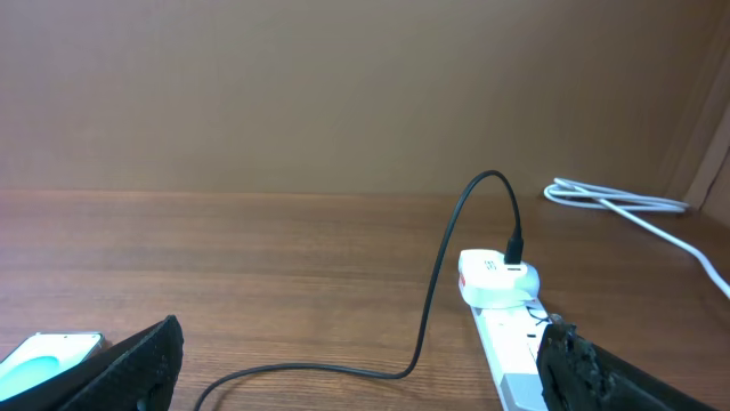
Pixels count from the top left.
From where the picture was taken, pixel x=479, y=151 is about 62 cm away.
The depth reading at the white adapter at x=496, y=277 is 34 cm.
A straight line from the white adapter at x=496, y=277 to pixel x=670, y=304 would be 22 cm long.
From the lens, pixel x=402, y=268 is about 45 cm away.
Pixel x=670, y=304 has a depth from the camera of 39 cm.
